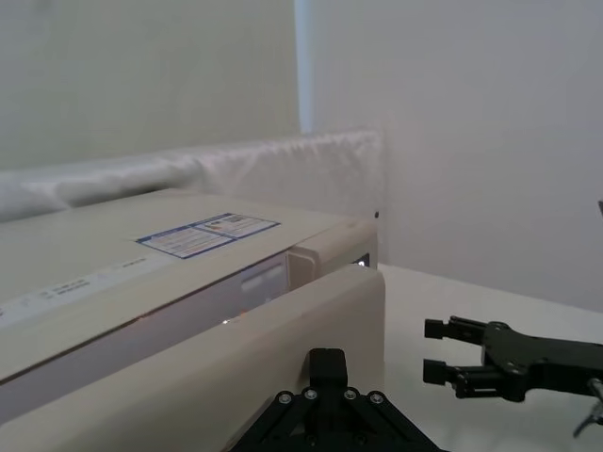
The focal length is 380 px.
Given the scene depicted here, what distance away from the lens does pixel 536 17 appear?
0.698 metres

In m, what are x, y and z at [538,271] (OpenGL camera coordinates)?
(0.512, -0.100, -0.813)

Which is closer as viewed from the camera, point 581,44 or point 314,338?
point 314,338

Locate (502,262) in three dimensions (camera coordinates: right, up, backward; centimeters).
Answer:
(44.9, -8.2, -84.6)

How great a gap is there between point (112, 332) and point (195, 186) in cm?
37.1

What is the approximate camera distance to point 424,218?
2.985 ft

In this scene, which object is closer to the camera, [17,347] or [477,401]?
[17,347]

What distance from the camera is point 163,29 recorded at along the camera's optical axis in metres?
0.589

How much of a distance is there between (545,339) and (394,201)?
62.9 cm

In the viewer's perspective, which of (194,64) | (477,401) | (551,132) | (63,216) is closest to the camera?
(63,216)

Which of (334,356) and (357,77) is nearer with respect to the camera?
(334,356)

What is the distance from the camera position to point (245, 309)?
223mm

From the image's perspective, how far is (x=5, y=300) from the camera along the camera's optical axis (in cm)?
18.6

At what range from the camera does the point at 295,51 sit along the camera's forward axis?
87.6cm

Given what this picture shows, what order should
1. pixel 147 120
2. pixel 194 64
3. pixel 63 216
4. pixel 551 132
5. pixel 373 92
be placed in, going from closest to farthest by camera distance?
pixel 63 216
pixel 147 120
pixel 194 64
pixel 551 132
pixel 373 92

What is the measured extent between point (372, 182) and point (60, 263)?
2.472ft

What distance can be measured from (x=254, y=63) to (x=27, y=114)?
1.453 feet

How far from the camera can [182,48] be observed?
62.2 centimetres

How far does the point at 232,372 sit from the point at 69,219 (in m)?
0.277

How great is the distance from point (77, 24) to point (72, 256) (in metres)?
0.402

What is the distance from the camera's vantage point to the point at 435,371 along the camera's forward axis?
304 millimetres

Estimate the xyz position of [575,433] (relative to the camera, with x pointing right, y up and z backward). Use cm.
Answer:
(29.1, -22.4, -40.0)

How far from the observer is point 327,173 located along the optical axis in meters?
0.765
